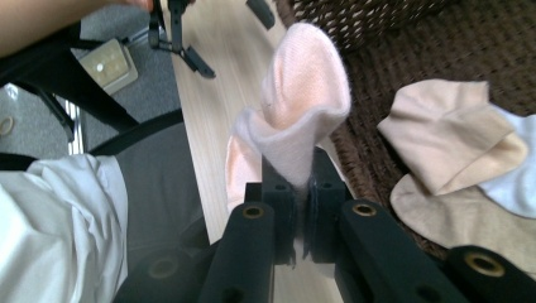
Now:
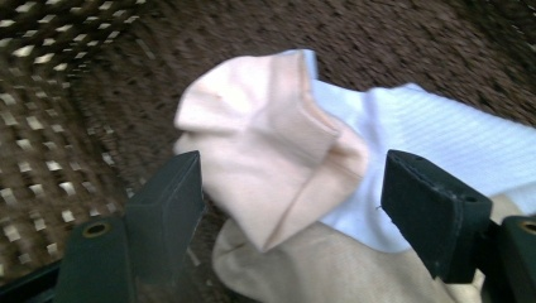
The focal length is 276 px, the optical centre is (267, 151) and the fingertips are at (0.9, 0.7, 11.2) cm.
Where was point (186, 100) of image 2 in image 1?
[399, 96]
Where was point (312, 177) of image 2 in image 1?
[481, 156]
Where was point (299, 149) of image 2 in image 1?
[479, 136]
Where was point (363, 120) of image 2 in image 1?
[519, 134]
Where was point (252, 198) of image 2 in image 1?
[433, 161]
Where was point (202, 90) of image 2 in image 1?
[407, 93]
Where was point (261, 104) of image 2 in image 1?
[449, 108]
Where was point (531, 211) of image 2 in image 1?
out of view
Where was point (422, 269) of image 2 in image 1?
out of view
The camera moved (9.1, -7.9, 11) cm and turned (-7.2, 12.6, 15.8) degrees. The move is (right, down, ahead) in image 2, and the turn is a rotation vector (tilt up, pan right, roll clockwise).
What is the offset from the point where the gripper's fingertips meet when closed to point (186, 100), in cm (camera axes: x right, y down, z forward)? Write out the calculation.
In image 1: (399, 96)
Lens distortion: small
With the camera's turn undone = (399, 96) rotated by (7.2, -12.6, -15.8) degrees = (311, 39)
Shift in x = 311 - 186 = 125 px
Pixels from centre = 311 - 267 = 44 px
Depth = (focal length * move right - pixels from centre * move ahead) / shift = (276 * 9.1 - 44 * 11) / 125 = (2511.6 - 484) / 125 = 2027.6 / 125 = 16.2 cm
Right of the camera = (x - centre x) * depth / focal length = (186 - 267) * 16.2 / 276 = -4.8 cm
Down from the camera = (y - centre y) * depth / focal length = (100 - 151) * 16.2 / 276 = -3.0 cm
From the fingertips = (right, down, depth) - fingertips = (-4.8, -3.0, 16.2) - (0.9, 0.7, 11.2) = (-5.7, -3.7, 5.0) cm
Between the fingers? no
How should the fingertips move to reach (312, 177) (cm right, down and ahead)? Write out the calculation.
In image 1: (481, 156)
Lens distortion: small
With the camera's turn undone = (481, 156) rotated by (7.2, -12.6, -15.8) degrees = (390, 79)
Shift in y = 79 - 177 = -98 px
Pixels from centre = 79 - 151 = -72 px
Depth = (focal length * move down - pixels from centre * move ahead) / shift = (276 * (-7.9) - (-72) * 11) / (-98) = (-2180.4 - (-792)) / (-98) = -1388.4 / (-98) = 14.2 cm
Right of the camera = (x - centre x) * depth / focal length = (312 - 267) * 14.2 / 276 = 2.3 cm
Down from the camera = (y - centre y) * depth / focal length = (177 - 151) * 14.2 / 276 = 1.3 cm
From the fingertips = (right, down, depth) - fingertips = (2.3, 1.3, 14.2) - (0.9, 0.7, 11.2) = (1.4, 0.6, 3.0) cm
Between the fingers? no
